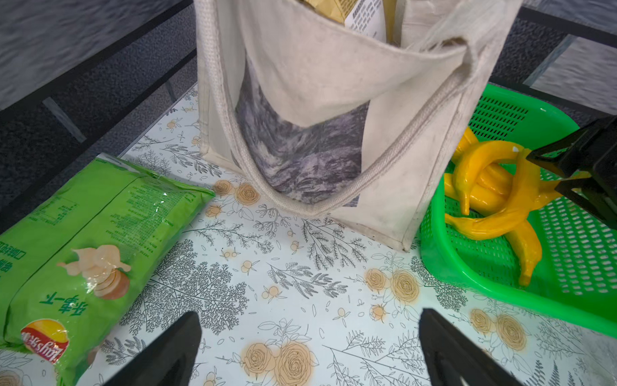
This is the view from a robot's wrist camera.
Q1. Say which is more distant from the camera: the spot at pixel (316,52) or the spot at pixel (106,22).
A1. The spot at pixel (106,22).

Q2. nearer the camera? the spot at pixel (320,214) or the spot at pixel (129,364)
A2. The spot at pixel (129,364).

Q3. Work out how far the spot at pixel (427,242) is from the camera's viewpoint. Use mm. A rough figure will do.
A3. 300 millimetres.

Q4. Depth comparison between the spot at pixel (567,97) and the spot at pixel (333,99): which is farther?
A4. The spot at pixel (567,97).

Q5. How much is the distance from the spot at pixel (567,97) to the spot at pixel (427,242)? Use mm. A rough figure will do.
A5. 390 millimetres.

